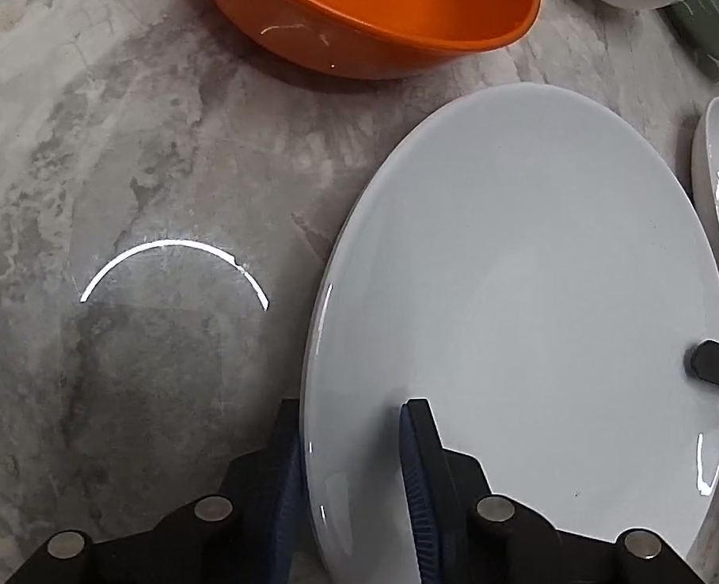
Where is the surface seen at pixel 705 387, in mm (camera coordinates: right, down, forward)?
(177, 48, 201)

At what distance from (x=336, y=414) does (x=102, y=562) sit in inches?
2.36

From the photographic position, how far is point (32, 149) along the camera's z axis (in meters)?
0.100

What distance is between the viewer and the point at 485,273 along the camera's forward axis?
0.146m

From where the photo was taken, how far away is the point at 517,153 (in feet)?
0.484

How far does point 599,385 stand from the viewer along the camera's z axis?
168 mm

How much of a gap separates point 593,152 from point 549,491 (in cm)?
12.7

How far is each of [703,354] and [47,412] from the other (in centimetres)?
25.7

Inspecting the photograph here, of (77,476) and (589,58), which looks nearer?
(77,476)

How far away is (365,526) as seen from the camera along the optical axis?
4.38 inches

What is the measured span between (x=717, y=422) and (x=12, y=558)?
29.4 cm

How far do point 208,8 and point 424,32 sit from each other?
0.237ft

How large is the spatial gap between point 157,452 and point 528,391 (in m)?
0.114

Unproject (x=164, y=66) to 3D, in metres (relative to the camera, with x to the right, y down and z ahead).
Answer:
(-0.054, -0.063, 0.118)

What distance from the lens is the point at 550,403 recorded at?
6.14 inches

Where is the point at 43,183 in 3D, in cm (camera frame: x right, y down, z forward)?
(-7.8, -2.7, 10.1)

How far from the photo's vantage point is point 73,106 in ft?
0.346

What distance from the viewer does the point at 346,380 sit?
0.361ft

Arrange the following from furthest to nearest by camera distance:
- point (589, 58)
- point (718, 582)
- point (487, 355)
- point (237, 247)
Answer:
1. point (718, 582)
2. point (589, 58)
3. point (487, 355)
4. point (237, 247)

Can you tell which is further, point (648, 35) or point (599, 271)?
point (648, 35)

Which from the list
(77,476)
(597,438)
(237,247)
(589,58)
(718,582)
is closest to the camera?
(77,476)

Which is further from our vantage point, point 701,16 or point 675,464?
point 701,16

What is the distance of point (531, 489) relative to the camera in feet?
0.487
